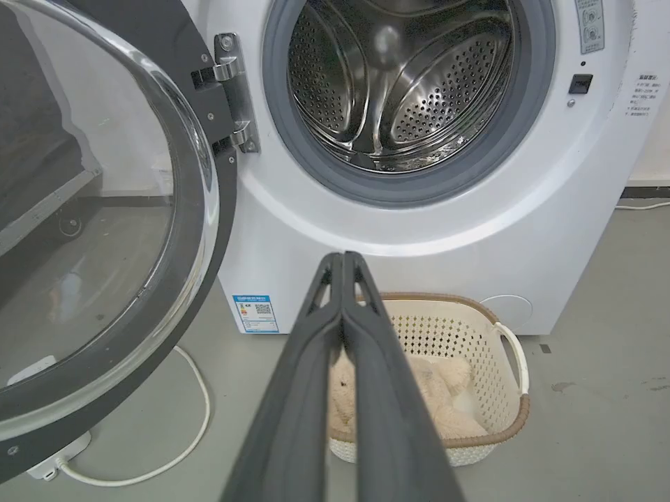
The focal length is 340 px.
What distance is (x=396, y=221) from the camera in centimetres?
51.2

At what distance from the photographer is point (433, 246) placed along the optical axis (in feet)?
1.717

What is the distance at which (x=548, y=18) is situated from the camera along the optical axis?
33.3cm

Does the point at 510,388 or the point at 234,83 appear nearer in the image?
the point at 234,83

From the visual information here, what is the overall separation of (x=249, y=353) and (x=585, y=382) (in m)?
0.631

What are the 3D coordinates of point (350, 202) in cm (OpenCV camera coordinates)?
(2.2, -7.1, 50.1)

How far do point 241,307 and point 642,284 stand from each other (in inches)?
35.17

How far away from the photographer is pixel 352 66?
2.123ft

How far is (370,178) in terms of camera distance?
0.501 meters

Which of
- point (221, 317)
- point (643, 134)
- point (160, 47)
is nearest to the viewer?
point (160, 47)

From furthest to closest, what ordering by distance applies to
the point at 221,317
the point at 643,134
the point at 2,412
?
the point at 221,317, the point at 643,134, the point at 2,412

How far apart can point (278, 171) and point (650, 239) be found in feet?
3.290

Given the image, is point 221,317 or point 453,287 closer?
point 453,287

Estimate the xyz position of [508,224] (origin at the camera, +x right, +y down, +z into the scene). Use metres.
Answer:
(0.249, -0.037, 0.478)

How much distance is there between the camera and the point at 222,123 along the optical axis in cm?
38.4

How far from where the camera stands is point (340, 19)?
0.577 meters

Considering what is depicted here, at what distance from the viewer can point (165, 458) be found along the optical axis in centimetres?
55.7

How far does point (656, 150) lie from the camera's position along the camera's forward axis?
90.1 centimetres

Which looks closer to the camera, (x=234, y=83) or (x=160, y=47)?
(x=160, y=47)

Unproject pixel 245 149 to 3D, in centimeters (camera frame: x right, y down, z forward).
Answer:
(-12.0, -13.5, 45.9)

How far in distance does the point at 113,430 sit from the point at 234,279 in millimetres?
338

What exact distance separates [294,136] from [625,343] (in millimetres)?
735

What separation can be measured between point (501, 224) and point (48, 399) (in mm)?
528
